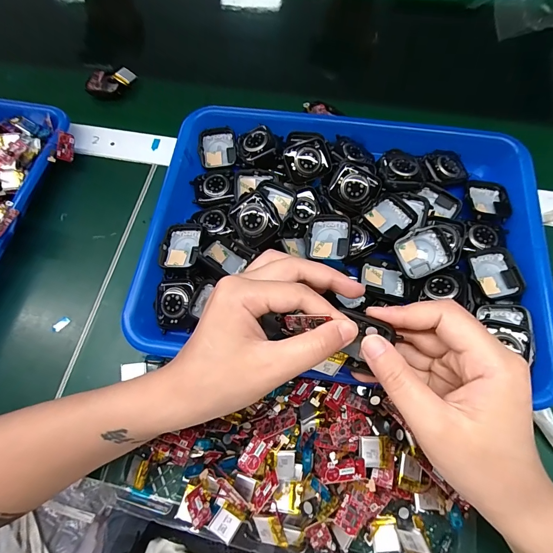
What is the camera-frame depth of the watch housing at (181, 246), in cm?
28.2
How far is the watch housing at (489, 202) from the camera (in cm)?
30.3
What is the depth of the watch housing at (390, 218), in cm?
28.1
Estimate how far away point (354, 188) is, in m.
0.28
